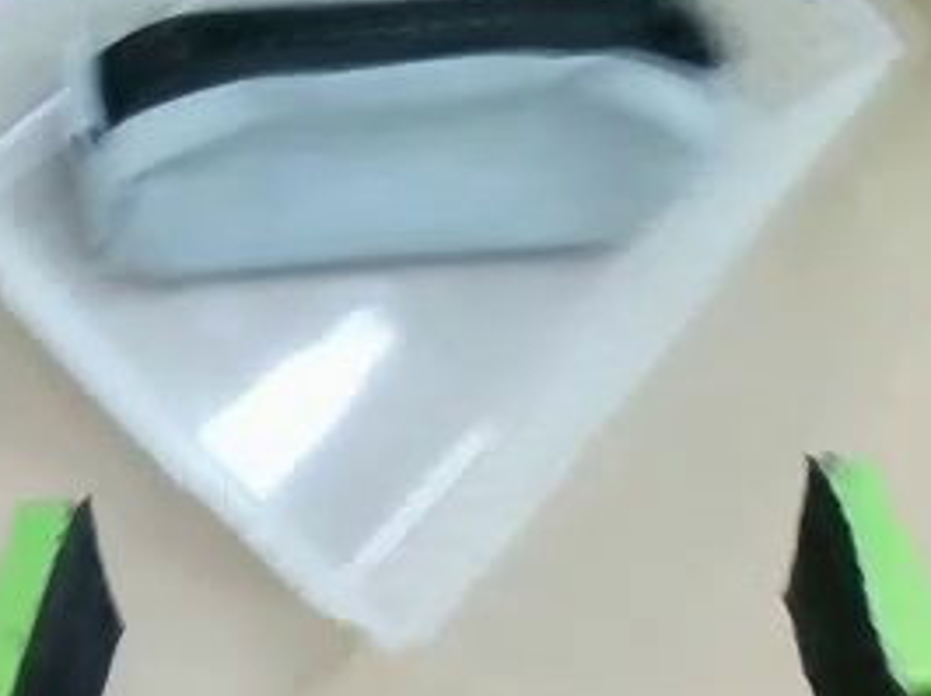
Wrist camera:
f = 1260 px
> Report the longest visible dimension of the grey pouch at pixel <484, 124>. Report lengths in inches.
approx. 7.7 in
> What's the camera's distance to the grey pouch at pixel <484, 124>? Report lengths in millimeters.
approx. 381 mm
